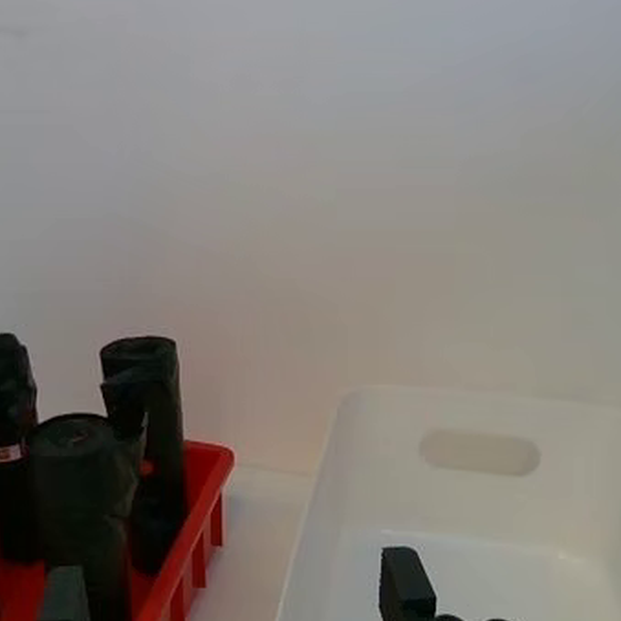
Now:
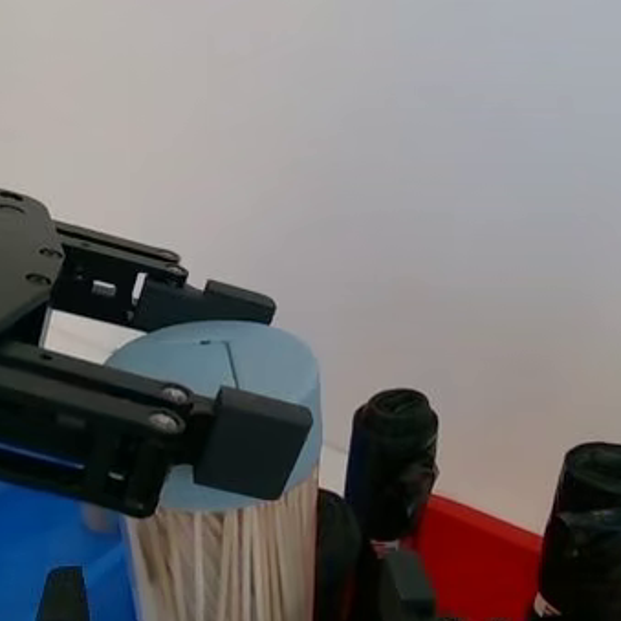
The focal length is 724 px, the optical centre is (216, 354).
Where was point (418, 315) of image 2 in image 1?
[44, 304]
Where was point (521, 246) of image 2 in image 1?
[97, 236]
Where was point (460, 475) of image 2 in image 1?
hidden
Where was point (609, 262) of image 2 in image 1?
[152, 237]
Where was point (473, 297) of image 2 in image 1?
[77, 281]
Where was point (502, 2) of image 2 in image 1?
[41, 66]
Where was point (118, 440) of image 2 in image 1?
moved
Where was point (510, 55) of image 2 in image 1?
[54, 102]
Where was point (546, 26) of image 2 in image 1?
[72, 80]
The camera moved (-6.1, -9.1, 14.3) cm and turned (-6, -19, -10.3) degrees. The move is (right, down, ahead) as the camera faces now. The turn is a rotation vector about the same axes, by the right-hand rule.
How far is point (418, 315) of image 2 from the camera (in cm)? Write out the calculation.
Same point in image 1: (44, 304)
Lens distortion: small
With the camera's turn undone = (44, 304) rotated by (6, 19, 10.3) degrees = (304, 220)
Parallax in x = 304 - 418 = -114 px
Pixels from centre = 304 - 216 = 88 px
Depth = (focal length * move right - pixels from centre * move ahead) / parallax = (724 * (-6.1) - 88 * 14.3) / (-114) = (-4416.4 - 1258.4) / (-114) = -5674.8 / (-114) = 49.8 cm
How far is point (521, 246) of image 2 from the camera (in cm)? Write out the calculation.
Same point in image 1: (97, 236)
Lens distortion: small
With the camera's turn undone = (97, 236) rotated by (6, 19, 10.3) degrees = (369, 157)
Parallax in x = 369 - 521 = -152 px
Pixels from centre = 369 - 216 = 153 px
Depth = (focal length * move right - pixels from centre * move ahead) / parallax = (724 * (-6.1) - 153 * 14.3) / (-152) = (-4416.4 - 2187.9) / (-152) = -6604.3 / (-152) = 43.4 cm
